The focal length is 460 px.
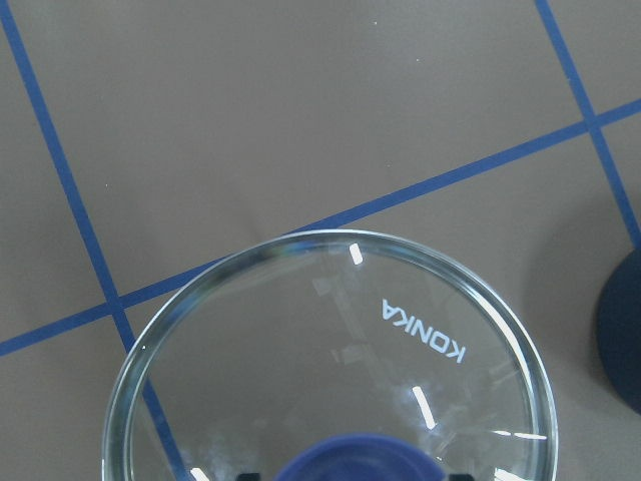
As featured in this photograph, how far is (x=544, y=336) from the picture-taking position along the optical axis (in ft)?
1.203

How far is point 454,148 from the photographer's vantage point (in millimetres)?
366

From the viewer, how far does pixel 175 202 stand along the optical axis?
1.181ft

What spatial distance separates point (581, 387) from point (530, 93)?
23.6 cm

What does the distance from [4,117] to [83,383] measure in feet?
0.702

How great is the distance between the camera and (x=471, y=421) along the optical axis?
24.2 cm

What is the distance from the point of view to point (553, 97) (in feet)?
1.209

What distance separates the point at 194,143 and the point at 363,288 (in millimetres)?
182

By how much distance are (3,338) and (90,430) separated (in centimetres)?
9.8

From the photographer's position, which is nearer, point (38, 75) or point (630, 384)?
point (630, 384)

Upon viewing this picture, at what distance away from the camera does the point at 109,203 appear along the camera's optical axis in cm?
35.9

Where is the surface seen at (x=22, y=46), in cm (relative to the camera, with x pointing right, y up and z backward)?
(-23.1, 15.2, -35.8)

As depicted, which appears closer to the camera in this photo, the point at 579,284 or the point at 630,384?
the point at 630,384

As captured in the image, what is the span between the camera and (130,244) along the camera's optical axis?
35.9 cm

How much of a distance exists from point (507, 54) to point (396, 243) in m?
0.242

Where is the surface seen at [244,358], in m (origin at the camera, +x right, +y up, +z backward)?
(-0.049, -0.076, -0.304)

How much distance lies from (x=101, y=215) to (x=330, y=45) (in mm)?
221

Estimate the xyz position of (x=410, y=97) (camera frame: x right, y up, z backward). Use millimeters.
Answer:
(70, 114, -366)

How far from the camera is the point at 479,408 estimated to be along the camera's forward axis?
0.796 feet

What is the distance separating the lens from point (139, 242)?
35.9 cm

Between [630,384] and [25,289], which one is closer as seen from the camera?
[630,384]
